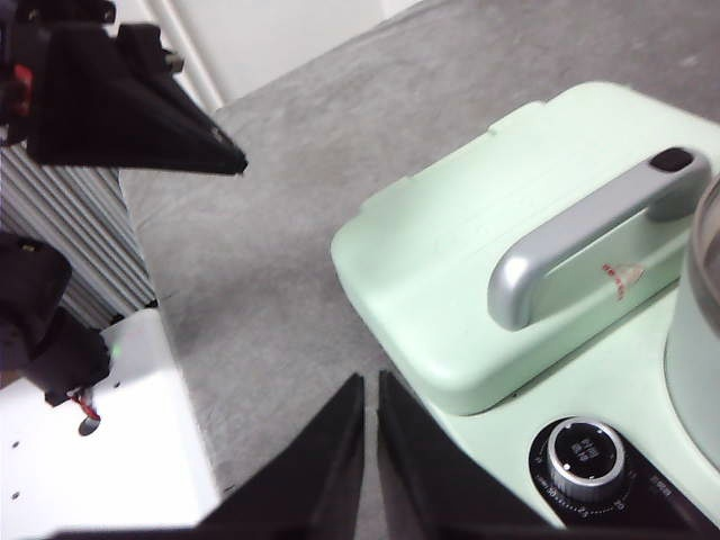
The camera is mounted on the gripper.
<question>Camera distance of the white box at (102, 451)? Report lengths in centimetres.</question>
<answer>Close to 39.8 centimetres.</answer>
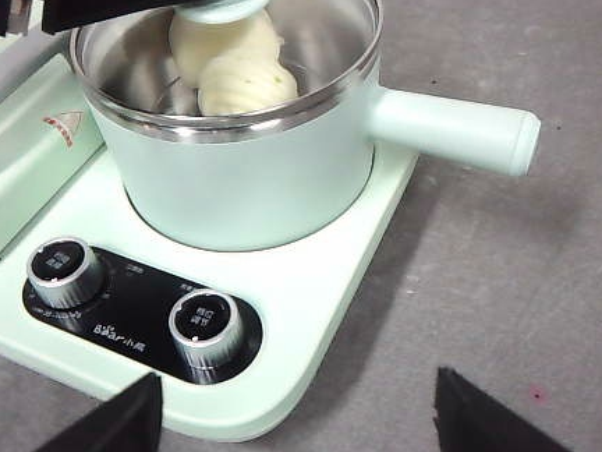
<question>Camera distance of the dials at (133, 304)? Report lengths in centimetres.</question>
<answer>Close to 32.1 centimetres.</answer>
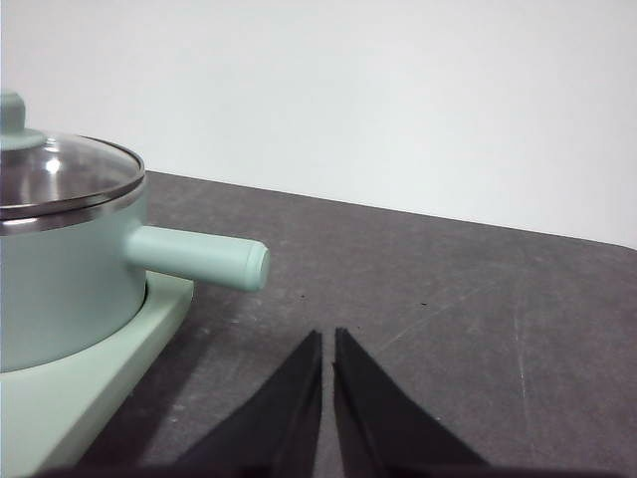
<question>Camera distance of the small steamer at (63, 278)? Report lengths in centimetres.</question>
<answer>Close to 23.7 centimetres.</answer>
